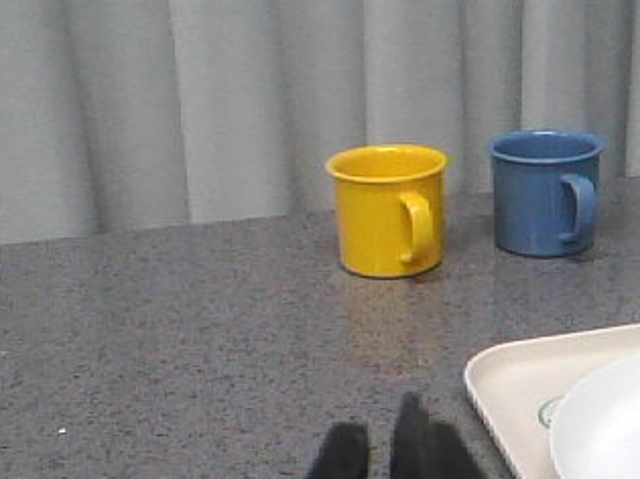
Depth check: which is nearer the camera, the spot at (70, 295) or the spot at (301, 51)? Closer: the spot at (70, 295)
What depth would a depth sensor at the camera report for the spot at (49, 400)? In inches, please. It's roughly 20.2 inches from the lens.
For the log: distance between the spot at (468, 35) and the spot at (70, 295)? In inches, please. Best guess: 13.8 inches.
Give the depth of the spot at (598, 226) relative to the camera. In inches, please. Roughly 27.4 inches from the viewpoint.
